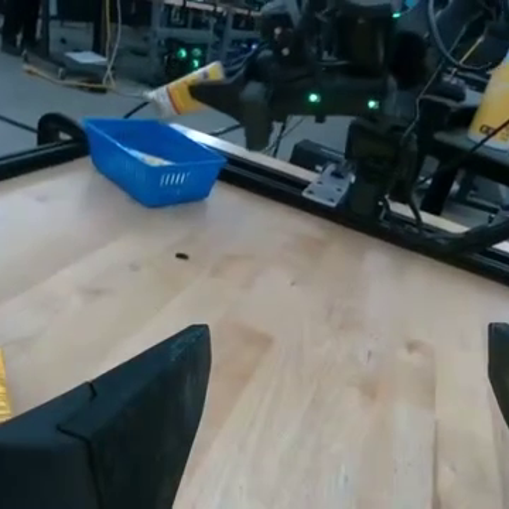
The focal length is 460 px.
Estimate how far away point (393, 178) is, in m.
0.60
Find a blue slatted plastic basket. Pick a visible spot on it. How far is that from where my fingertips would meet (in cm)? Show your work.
Where the fingertips would meet: at (345, 339), depth ≈ 11.0 cm
Blue slatted plastic basket: at (178, 183), depth ≈ 52.0 cm
Ahead = object depth − fingertip depth = 52.0 − 11.0 = 41.0 cm
Right of the fingertips ≈ -15.2 cm
Down from the fingertips ≈ -10.5 cm
Total distance = √(ahead² + right² + down²) = √(41.0² + (-15.2)² + (-10.5)²) = 45.0 cm
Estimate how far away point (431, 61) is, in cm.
47.5
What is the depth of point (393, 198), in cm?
63.2
